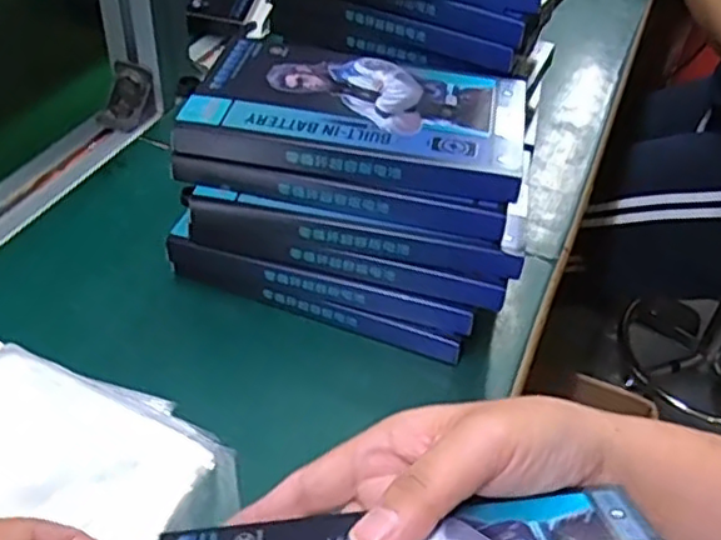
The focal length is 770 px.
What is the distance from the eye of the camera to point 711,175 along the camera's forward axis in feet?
3.125

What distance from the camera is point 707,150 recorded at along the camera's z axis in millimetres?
985

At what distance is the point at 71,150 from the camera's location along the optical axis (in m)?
0.527

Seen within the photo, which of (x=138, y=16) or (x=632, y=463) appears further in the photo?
(x=138, y=16)

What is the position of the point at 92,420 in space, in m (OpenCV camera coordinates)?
(-0.118, 0.066, 0.342)

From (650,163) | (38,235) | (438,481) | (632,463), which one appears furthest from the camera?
(650,163)

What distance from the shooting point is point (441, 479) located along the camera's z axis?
0.833ft

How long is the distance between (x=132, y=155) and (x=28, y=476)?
24.9 cm

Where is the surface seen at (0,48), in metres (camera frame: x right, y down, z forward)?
(-0.340, -0.210, 0.746)

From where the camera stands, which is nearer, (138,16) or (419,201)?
(419,201)

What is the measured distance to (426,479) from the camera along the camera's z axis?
253 mm

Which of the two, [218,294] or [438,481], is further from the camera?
[218,294]

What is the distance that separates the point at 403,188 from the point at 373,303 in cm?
6.5

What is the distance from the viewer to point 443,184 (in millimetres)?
357

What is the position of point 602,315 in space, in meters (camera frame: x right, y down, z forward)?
(0.452, 0.085, 1.416)

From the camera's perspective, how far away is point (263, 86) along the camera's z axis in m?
0.393

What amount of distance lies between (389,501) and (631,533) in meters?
0.081

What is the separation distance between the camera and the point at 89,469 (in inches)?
12.87

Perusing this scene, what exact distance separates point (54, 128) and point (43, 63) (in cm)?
6.4

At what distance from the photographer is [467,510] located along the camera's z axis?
0.866ft

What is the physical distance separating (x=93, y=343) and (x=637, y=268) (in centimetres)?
81.8

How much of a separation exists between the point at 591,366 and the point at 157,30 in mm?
1110

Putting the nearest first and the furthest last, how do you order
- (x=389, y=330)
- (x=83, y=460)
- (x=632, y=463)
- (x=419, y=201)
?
(x=632, y=463) < (x=83, y=460) < (x=419, y=201) < (x=389, y=330)
